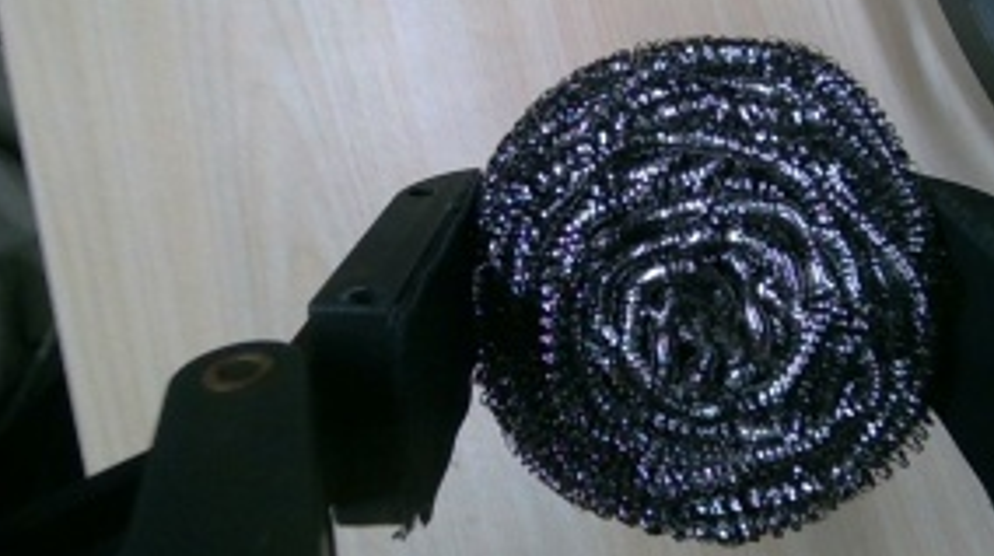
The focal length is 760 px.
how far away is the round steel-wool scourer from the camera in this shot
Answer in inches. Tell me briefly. I'd say 2.7 inches.
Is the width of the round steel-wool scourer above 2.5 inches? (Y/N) N
